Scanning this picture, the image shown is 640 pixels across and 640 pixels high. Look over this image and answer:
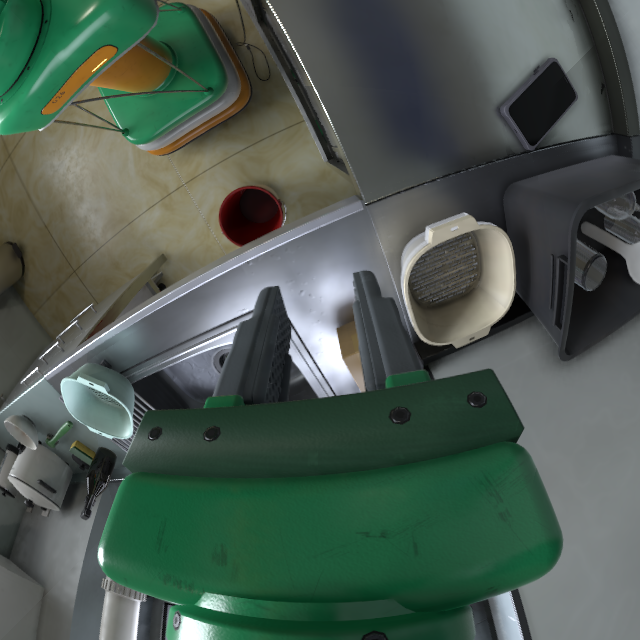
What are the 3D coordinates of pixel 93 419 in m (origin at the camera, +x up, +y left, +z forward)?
(-0.224, 0.511, 0.509)

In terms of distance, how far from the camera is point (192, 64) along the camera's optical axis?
1.868 ft

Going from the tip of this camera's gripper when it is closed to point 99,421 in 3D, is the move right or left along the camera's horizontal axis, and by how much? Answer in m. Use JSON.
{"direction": "left", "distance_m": 0.497}

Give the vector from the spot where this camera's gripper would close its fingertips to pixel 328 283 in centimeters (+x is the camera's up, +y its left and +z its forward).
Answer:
(4.6, -1.3, 29.1)

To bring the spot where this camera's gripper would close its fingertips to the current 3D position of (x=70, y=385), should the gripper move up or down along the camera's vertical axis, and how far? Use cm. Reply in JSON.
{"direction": "down", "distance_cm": 14.5}

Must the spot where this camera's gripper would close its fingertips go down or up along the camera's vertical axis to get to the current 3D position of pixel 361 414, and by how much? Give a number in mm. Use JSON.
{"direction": "down", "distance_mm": 30}

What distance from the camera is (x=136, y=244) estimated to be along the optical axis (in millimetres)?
1147

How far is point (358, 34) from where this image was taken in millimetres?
247

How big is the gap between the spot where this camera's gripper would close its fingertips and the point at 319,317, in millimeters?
324

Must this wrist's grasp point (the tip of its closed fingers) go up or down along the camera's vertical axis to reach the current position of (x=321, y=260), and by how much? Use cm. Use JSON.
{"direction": "up", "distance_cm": 7.7}

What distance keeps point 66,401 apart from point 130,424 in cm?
15.5

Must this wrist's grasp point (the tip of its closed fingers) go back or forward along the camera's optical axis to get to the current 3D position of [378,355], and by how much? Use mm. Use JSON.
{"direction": "back", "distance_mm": 62}

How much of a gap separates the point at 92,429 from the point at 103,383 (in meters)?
0.19

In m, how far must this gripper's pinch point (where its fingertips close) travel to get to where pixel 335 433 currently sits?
0.10

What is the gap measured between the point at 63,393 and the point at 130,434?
170 millimetres

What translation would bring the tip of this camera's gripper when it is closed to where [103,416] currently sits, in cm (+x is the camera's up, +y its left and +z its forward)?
(-22.9, 49.2, 37.4)

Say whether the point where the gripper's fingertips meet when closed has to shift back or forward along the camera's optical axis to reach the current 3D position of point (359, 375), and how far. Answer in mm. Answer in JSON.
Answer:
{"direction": "forward", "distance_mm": 296}

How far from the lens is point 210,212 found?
111.3cm

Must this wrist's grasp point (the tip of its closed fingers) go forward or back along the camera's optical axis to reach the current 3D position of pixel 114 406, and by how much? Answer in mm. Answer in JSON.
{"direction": "forward", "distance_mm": 401}

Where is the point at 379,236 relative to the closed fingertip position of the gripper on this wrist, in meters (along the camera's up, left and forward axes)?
(0.110, -0.085, 0.255)
